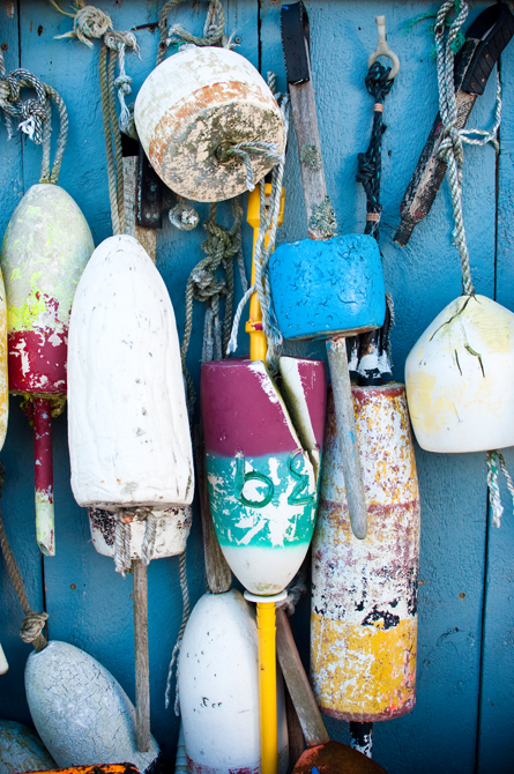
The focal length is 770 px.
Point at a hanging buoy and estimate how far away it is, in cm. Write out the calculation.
Position in the image: (366, 568)
Endpoints: (359, 719), (378, 386)
Apparent size = √((378 − 359)² + (719 − 386)²) = 334 px
Real size ≈ 41.7 cm
Depth = focal length × real size / apparent size = 770 × 41.7 / 334 = 96.1 cm
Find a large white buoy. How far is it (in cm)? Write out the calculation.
Position in the image: (126, 386)
Endpoints: (117, 238), (135, 506)
Apparent size = √((135 − 117)² + (506 − 238)²) = 269 px
Real size ≈ 30.9 cm
Depth = focal length × real size / apparent size = 770 × 30.9 / 269 = 88.4 cm
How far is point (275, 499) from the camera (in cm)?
92.2
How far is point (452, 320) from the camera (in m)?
0.95
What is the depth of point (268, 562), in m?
0.93
